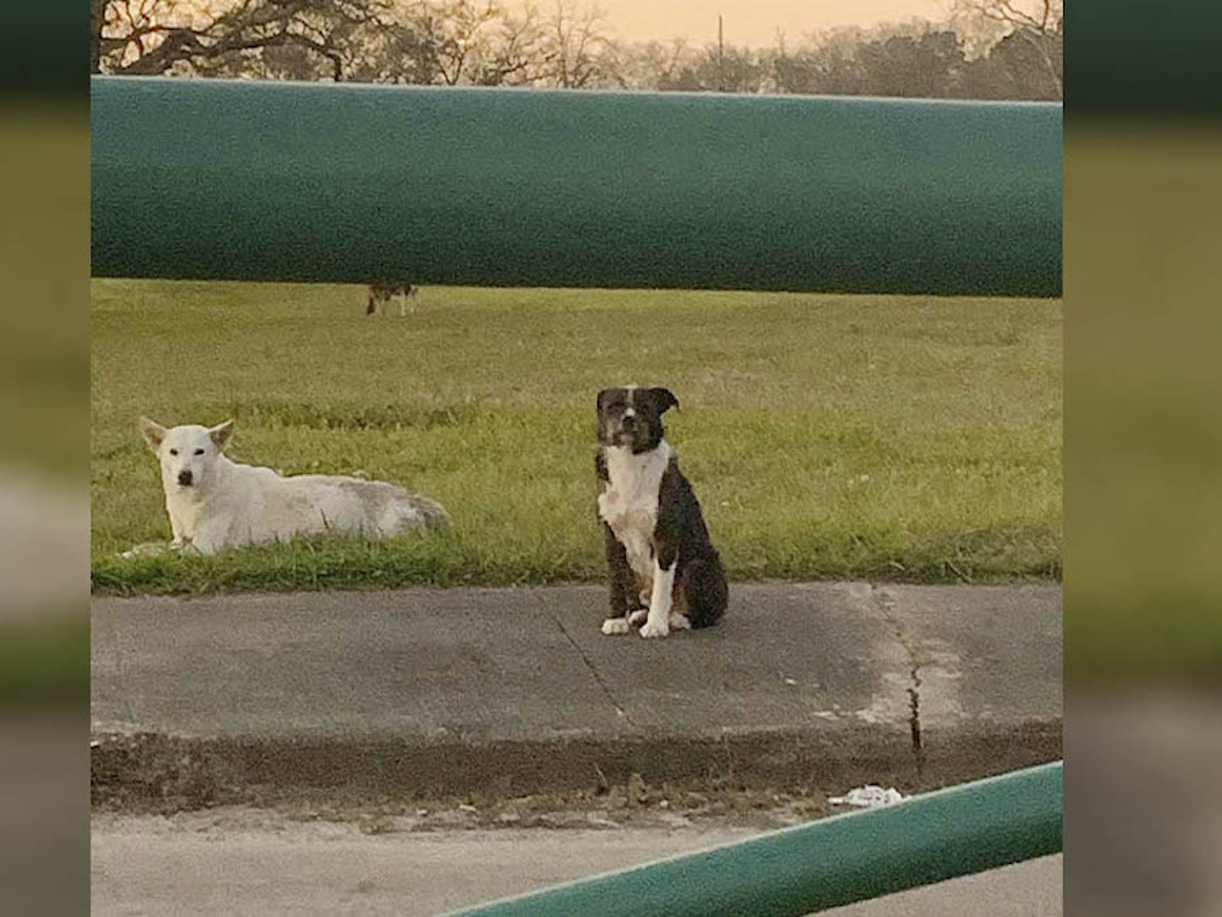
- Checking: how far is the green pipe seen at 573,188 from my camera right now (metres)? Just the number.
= 1.23
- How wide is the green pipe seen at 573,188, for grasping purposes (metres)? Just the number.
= 0.08
